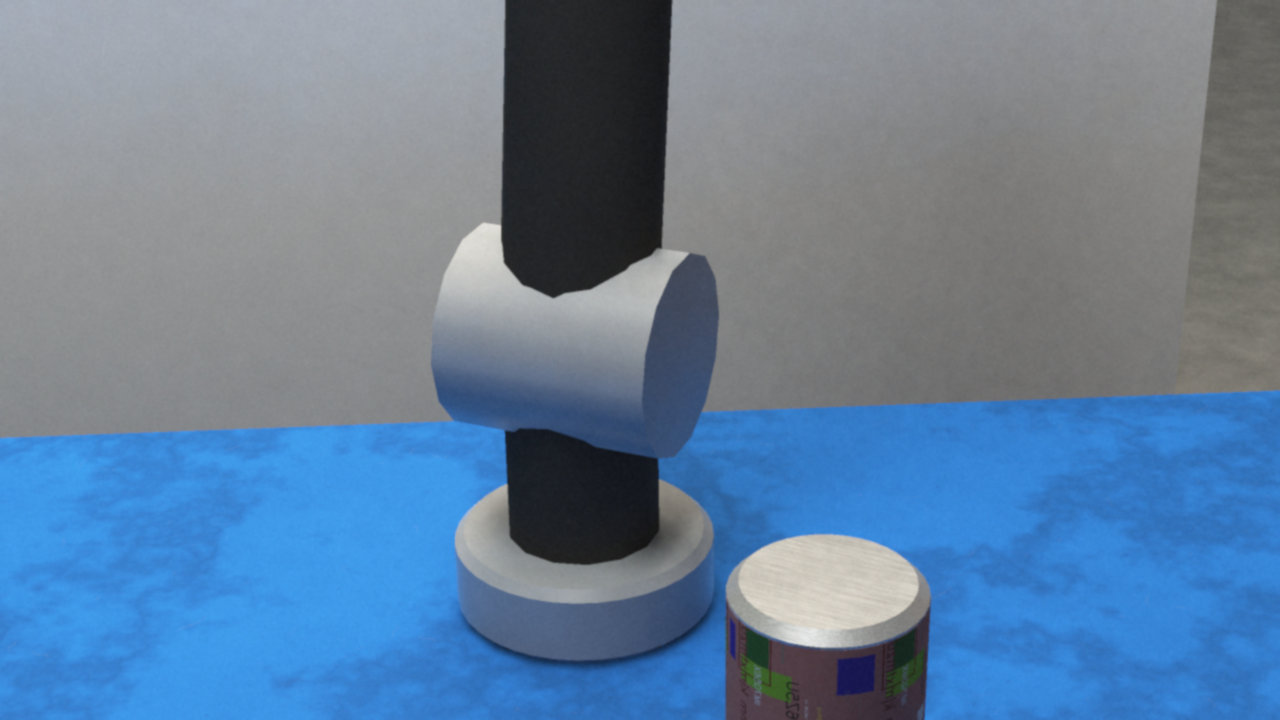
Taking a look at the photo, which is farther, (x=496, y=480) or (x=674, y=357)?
(x=496, y=480)

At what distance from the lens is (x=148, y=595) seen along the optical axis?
0.907 metres

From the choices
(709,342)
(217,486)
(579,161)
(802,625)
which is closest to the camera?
(802,625)

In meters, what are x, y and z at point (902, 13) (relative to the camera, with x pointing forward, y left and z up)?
(1.264, -0.157, 0.208)

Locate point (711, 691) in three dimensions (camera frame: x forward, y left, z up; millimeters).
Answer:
(836, -28, -132)

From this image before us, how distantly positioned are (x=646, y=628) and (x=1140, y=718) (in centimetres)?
19.7

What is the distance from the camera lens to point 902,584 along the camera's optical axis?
26.65 inches

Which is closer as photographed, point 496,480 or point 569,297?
point 569,297

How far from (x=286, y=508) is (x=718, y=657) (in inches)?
9.15

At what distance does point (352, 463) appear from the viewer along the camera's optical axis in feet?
3.316

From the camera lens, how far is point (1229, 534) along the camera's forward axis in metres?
0.939

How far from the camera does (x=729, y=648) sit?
2.237 feet

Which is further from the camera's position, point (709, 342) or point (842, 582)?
point (709, 342)

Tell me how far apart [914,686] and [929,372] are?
710mm

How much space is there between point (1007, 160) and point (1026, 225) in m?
0.046

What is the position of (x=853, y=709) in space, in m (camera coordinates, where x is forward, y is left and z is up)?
(0.663, -0.067, -0.110)

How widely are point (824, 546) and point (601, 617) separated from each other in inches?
6.59

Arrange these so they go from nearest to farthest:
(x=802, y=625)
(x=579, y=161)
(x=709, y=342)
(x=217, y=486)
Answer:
1. (x=802, y=625)
2. (x=579, y=161)
3. (x=709, y=342)
4. (x=217, y=486)

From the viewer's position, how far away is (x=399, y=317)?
133.4 centimetres

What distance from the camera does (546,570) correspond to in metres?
0.854

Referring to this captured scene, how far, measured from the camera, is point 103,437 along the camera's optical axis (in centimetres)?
103.9

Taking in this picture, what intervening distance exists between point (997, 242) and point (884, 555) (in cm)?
67.0

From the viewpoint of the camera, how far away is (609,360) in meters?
0.799
